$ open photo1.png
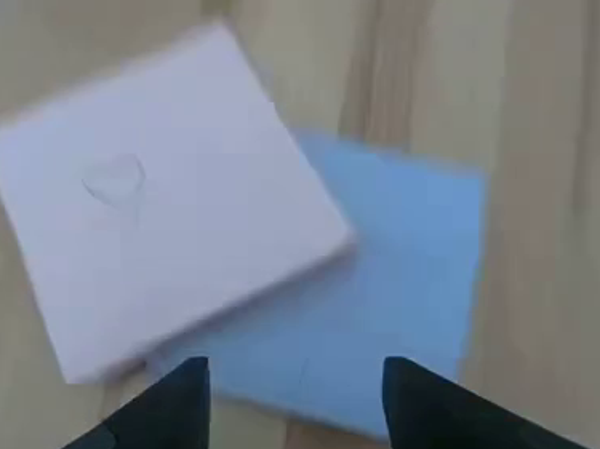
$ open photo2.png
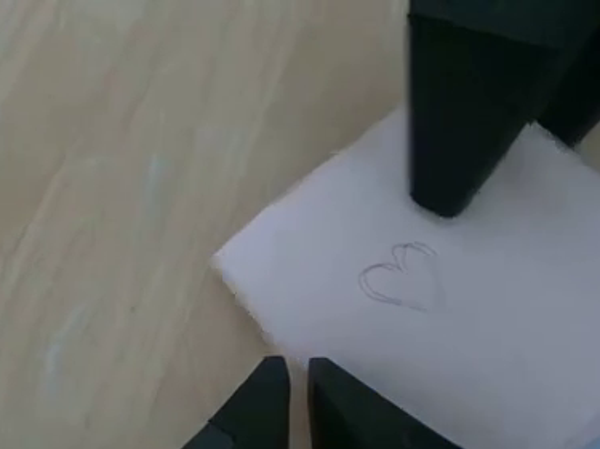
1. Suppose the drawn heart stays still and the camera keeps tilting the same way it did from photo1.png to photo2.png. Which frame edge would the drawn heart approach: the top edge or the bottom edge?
The bottom edge
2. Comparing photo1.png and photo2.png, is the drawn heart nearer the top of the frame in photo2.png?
No
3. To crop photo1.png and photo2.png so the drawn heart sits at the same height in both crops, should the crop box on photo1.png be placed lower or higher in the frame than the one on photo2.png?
Higher
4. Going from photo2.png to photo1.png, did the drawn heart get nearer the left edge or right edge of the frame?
Left edge
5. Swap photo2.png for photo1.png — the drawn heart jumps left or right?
Left
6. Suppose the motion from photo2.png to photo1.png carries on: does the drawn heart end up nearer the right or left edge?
Left
